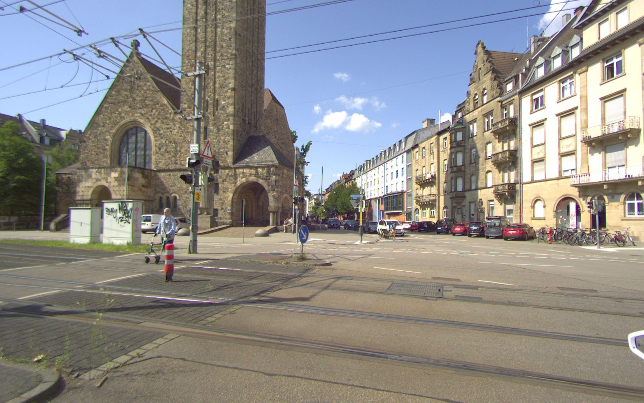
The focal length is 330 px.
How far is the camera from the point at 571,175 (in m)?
29.4

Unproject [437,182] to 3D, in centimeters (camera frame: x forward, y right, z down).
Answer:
(5526, 1893, -338)

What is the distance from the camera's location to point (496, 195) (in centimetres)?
3973

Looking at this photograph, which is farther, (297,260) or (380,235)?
(380,235)

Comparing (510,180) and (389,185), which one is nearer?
(510,180)

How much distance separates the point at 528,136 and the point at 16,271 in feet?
135

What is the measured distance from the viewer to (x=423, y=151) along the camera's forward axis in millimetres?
61043

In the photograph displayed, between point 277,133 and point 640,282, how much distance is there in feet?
155

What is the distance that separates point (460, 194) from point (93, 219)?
44305mm

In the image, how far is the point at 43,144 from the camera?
71621 mm

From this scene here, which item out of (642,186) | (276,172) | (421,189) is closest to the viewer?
(642,186)

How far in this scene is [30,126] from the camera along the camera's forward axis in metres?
71.5

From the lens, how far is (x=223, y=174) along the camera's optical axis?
35762 mm

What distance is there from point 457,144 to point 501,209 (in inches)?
503

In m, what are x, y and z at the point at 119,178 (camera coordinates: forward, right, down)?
(35.29, -21.86, -2.59)

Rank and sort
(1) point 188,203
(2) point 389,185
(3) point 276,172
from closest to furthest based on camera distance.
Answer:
(3) point 276,172 < (1) point 188,203 < (2) point 389,185

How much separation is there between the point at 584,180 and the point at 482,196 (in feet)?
51.2

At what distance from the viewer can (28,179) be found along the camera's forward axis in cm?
3906

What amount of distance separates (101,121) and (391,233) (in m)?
37.7

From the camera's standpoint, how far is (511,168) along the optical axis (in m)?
38.3

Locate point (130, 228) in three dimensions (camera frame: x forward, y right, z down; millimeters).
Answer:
(15424, -9076, 1120)

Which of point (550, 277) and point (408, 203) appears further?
point (408, 203)

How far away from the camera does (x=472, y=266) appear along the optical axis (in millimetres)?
10238
